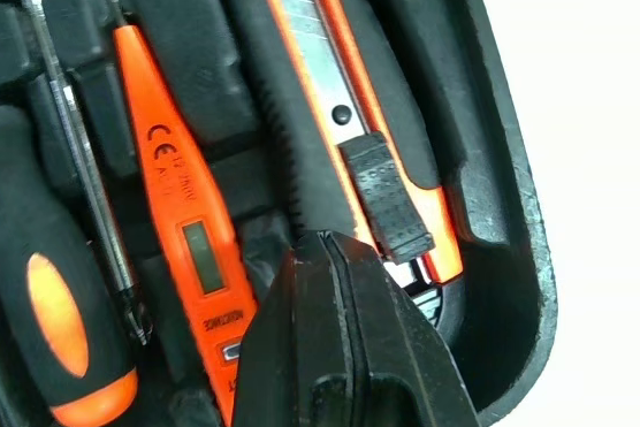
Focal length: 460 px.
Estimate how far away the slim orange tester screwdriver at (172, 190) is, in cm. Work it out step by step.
Real size ≈ 1.5 cm
Edge pixels: (149, 199), (212, 176)
Size in pixels = √((212 - 149)² + (199 - 176)²) = 67 px
Depth = focal length × real size / size in pixels = 460 × 1.5 / 67 = 10.3 cm
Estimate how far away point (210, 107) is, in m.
0.107
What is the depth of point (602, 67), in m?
0.118
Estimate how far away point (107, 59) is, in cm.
10.7
